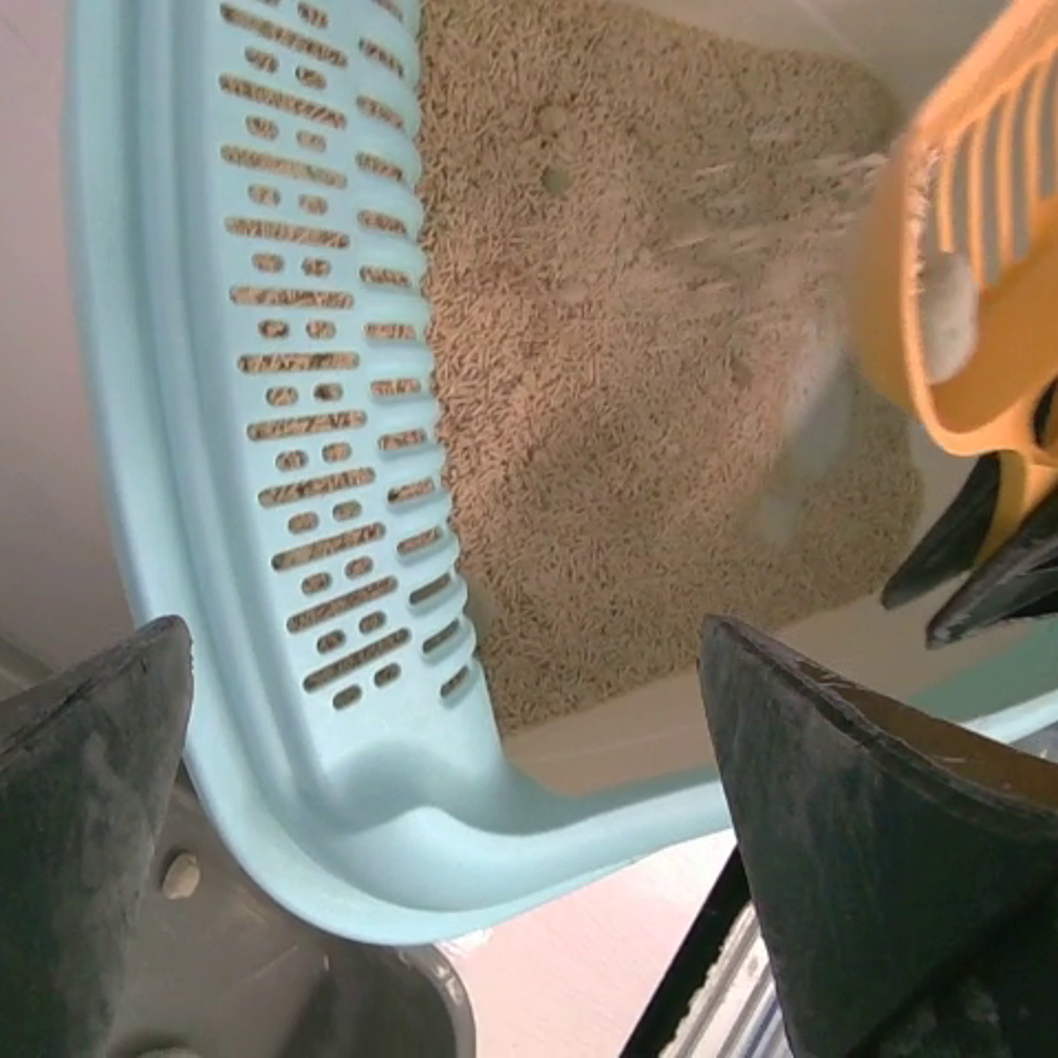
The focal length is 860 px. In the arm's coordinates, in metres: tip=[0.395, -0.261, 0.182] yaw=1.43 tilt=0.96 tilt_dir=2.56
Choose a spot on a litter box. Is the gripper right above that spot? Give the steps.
Litter box: pixel (358, 783)
Going straight down, the gripper lands at: (316, 602)
Offset right in the picture ≈ 0.008 m
Offset up in the picture ≈ -0.043 m
Picture right, in the arm's axes = (cos(yaw), sin(yaw)) = (cos(1.43), sin(1.43)) = (0.140, 0.990)
Picture up, in the arm's axes = (-sin(yaw), cos(yaw)) = (-0.990, 0.140)
Move = offset right · picture right + offset up · picture up = 0.008 · (0.140, 0.990) + (-0.043) · (-0.990, 0.140) = (0.044, 0.002) m
New position = tip + move = (0.395, -0.261) + (0.044, 0.002) = (0.439, -0.259) m
Length of the move = √(0.044² + 0.002²) = 0.044 m
Lined up (within 0.02 m)? 0.044 ≥ 0.02, so no
